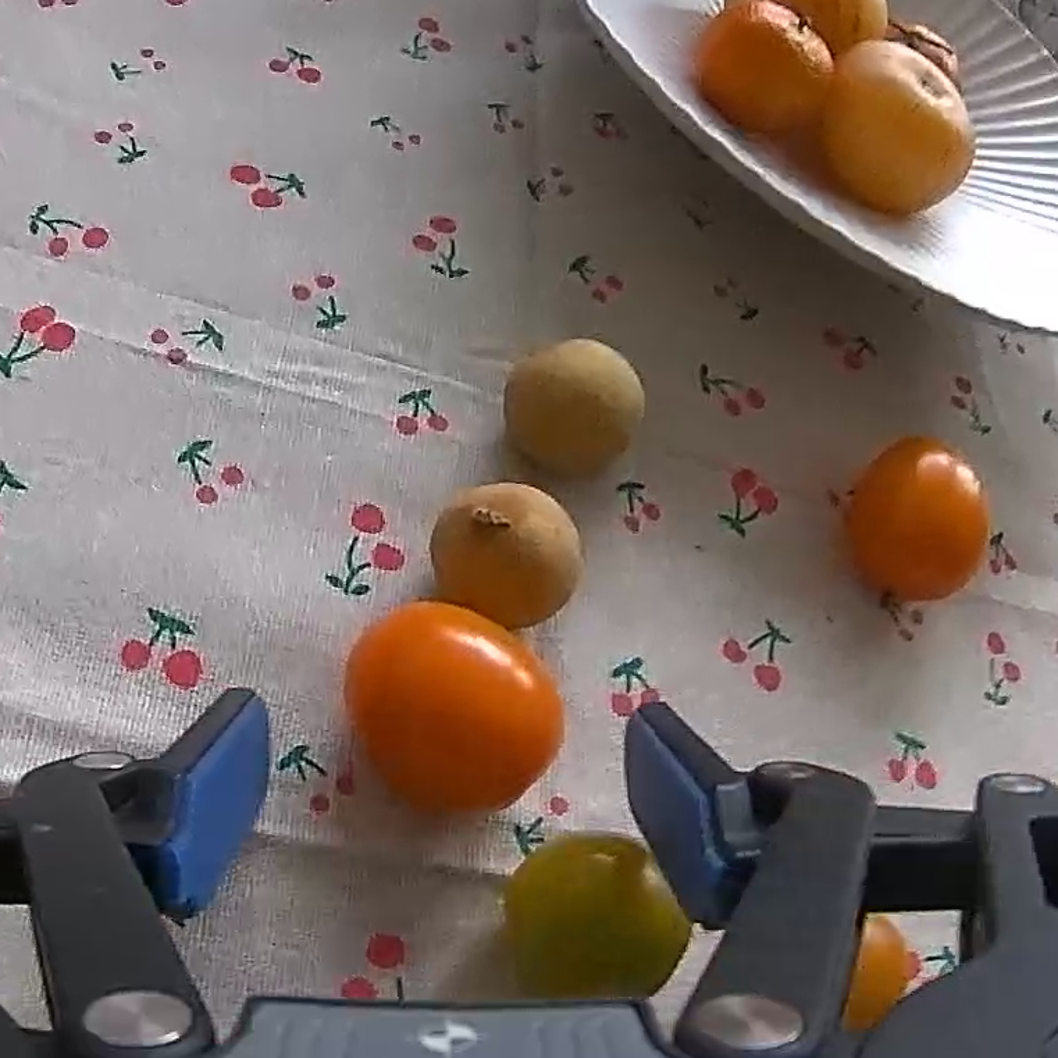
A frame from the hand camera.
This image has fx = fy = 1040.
The true width of the orange tomato at (449, 705) is 30 mm.
From where the picture was taken, the green tomato at (597, 925) is about 139 mm away.
Between the cherry-print cloth and the orange tomato at (449, 705), the one closer to the camera is the orange tomato.
